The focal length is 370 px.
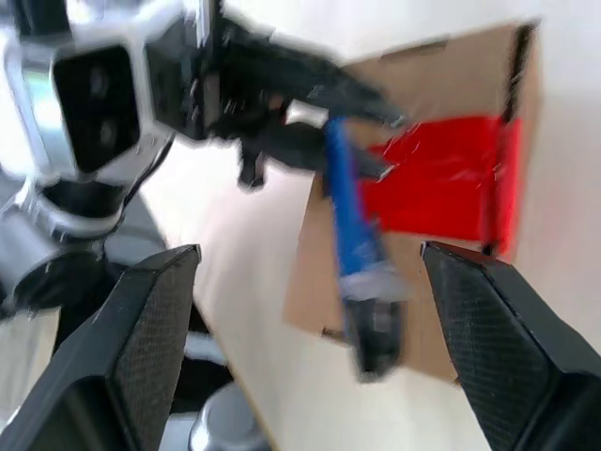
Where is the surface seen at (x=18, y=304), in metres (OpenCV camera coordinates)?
(-0.195, 0.056, 0.258)

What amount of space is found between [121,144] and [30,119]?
31 mm

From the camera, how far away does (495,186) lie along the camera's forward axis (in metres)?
0.13

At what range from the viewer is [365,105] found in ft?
0.43

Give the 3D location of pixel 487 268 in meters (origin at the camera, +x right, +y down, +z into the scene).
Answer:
(0.039, 0.009, 0.073)

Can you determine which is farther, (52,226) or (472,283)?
(52,226)

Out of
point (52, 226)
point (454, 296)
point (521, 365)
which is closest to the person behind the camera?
point (521, 365)

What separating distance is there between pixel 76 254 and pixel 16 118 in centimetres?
18.2

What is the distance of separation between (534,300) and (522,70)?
11.1 cm

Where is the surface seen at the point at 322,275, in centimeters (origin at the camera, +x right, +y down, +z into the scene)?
(1.3, 2.3, 16.7)

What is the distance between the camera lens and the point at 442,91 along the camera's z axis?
0.529ft

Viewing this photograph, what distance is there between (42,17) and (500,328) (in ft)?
0.48

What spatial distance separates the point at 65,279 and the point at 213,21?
0.749 feet

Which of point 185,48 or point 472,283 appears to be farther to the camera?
point 185,48

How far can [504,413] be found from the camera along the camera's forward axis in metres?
0.07

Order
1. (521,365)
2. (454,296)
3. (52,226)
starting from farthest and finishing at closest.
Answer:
1. (52,226)
2. (454,296)
3. (521,365)

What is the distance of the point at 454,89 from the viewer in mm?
157

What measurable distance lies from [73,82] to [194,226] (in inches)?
10.25

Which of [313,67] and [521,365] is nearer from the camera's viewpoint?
[521,365]

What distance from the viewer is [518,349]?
6.1 centimetres

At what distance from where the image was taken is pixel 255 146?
0.16 metres

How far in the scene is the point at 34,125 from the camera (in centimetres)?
11.4

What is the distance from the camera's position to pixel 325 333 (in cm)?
15.9
